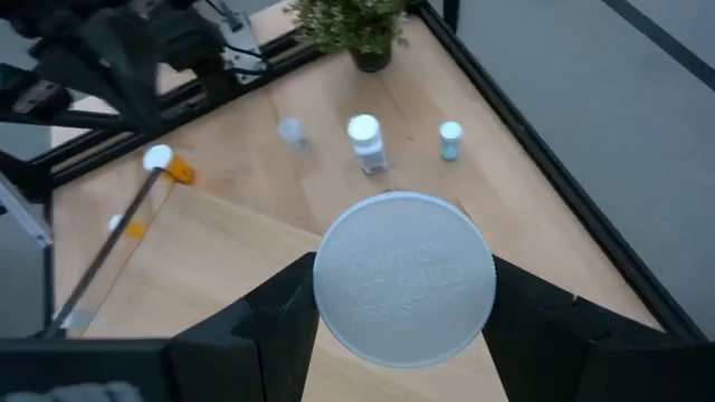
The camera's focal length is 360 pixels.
### Which sits further from the lens, the spot at pixel (x=618, y=331) or the spot at pixel (x=134, y=323)?
(1) the spot at pixel (x=618, y=331)
(2) the spot at pixel (x=134, y=323)
2

### What's the distance from my viewpoint to the spot at pixel (x=493, y=323)?
(1) 158 mm
(2) 89 mm
(3) 279 mm
(4) 50 mm
2

### Please tell me whether the spot at pixel (x=220, y=65) or the spot at pixel (x=314, y=226) is farther from the camera.
(1) the spot at pixel (x=220, y=65)
(2) the spot at pixel (x=314, y=226)
1

### How far from the camera would you say the spot at pixel (x=659, y=227) is?
(1) 1121 mm
(2) 519 mm
1

### What is the distance between the camera and the spot at pixel (x=536, y=341)?
(1) 130 mm
(2) 442 mm
(3) 71 mm
(4) 240 mm
3

### how far away is the spot at pixel (x=659, y=227) from the spot at pixel (x=536, y=341)
(1) 1390 mm
(2) 745 mm
1

### distance from the spot at pixel (x=493, y=323) to the spot at pixel (x=134, y=323)?
(1) 785 mm
(2) 365 mm
(3) 170 mm
2

